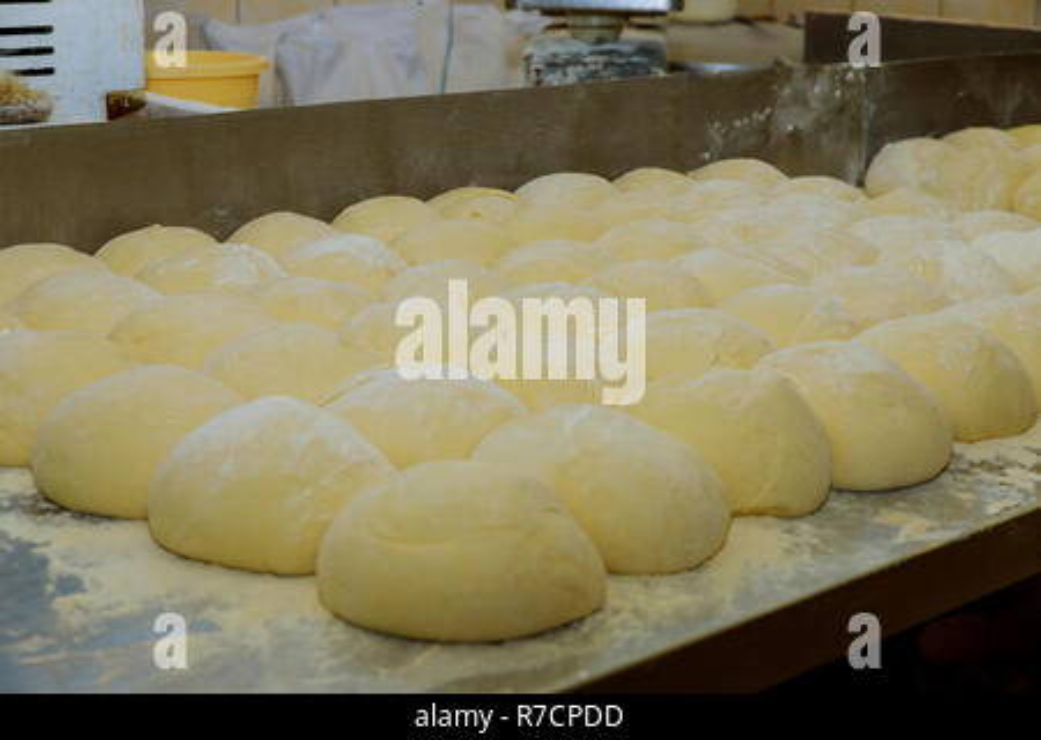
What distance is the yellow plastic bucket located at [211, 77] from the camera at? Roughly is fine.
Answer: 156 inches.
